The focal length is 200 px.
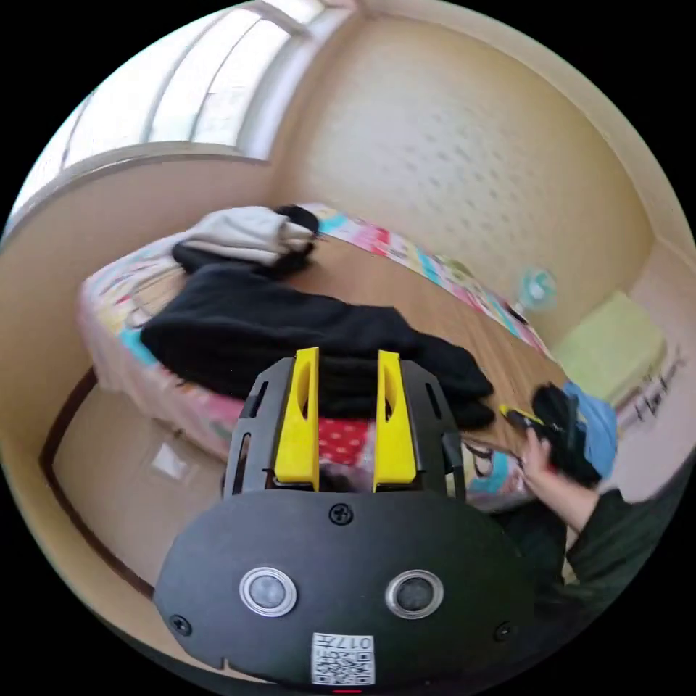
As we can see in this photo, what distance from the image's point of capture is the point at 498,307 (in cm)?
139.6

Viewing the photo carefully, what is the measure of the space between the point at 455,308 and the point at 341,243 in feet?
2.138

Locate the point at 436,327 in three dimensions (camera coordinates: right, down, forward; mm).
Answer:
(296, -105, 681)

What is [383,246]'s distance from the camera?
1207mm

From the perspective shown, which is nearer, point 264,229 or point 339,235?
point 264,229

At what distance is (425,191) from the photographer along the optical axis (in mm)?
1345

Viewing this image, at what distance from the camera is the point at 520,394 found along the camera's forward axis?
0.613 meters

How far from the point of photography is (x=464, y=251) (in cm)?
157.0

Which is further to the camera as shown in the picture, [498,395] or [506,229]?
[506,229]

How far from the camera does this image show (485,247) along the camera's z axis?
58.40 inches

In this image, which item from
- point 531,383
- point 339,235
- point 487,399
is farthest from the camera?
point 339,235

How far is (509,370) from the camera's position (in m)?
0.707

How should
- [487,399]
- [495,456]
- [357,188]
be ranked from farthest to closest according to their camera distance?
[357,188] → [487,399] → [495,456]

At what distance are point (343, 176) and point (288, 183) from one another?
1.801 ft

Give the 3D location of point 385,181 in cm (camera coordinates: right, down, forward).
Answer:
(28.7, -151.6, 137.0)

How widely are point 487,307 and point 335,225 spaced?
118.8 centimetres

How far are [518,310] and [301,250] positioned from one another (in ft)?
6.472

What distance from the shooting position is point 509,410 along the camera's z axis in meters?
0.477

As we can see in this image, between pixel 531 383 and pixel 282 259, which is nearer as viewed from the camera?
pixel 282 259

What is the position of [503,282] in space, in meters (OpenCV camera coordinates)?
(1.497, -0.739, 1.615)

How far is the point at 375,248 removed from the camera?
109.2 centimetres

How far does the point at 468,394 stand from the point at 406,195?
5.884ft

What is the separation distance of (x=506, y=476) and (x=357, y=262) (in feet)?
2.956
